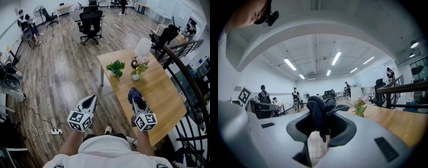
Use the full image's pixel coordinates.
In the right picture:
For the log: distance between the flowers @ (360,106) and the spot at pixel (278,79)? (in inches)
171.4 inches
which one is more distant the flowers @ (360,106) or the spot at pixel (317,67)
The spot at pixel (317,67)
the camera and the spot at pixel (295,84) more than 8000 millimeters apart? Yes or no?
No
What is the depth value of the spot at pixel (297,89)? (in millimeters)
5509 millimeters
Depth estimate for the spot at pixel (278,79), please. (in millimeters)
2846 millimeters
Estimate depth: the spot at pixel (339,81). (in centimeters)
582.8 centimeters
